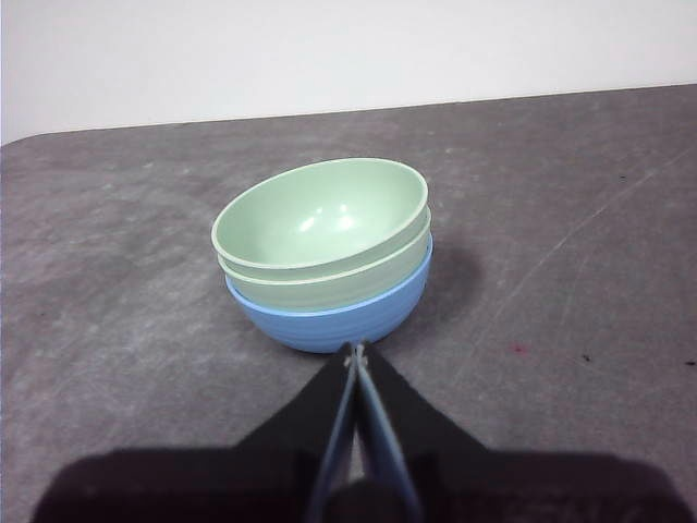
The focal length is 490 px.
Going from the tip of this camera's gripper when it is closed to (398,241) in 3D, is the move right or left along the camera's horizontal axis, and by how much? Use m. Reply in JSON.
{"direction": "right", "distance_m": 0.022}

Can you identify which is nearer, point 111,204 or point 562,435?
point 562,435

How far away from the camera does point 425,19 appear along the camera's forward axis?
669 mm

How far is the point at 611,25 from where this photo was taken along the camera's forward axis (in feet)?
2.05

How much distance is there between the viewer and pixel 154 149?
76.8 cm

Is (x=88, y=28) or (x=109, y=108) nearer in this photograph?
(x=88, y=28)

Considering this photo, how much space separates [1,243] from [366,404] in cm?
59.4

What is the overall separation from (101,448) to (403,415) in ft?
0.84

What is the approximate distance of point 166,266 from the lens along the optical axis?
447mm

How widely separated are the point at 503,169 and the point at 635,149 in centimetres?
13.2

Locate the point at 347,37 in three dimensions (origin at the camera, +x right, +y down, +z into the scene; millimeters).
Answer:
(-13, -319, 706)

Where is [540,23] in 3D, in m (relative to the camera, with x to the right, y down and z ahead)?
(0.238, -0.307, 0.641)

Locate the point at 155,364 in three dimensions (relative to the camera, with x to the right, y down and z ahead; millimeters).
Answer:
(-137, 71, 335)

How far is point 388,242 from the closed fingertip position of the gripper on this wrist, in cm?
13.2

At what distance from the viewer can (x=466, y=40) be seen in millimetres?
673

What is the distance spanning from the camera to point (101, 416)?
11.89 inches

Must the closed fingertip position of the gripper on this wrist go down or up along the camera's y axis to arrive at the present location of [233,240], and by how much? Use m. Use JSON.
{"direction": "up", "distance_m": 0.039}

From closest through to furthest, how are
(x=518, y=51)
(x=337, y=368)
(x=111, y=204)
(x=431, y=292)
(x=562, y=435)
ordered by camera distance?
1. (x=337, y=368)
2. (x=562, y=435)
3. (x=431, y=292)
4. (x=111, y=204)
5. (x=518, y=51)

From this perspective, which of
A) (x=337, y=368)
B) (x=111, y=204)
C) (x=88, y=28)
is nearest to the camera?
(x=337, y=368)

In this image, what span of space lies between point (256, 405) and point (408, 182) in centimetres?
16.7

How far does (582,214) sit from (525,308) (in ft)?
0.45

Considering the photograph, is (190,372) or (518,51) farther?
(518,51)

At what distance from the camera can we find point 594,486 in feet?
0.18

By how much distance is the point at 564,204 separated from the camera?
1.419ft

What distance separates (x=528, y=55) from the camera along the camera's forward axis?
666 millimetres

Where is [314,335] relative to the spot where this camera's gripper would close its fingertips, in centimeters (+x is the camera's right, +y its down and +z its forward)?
(-2.5, 1.7, 14.7)
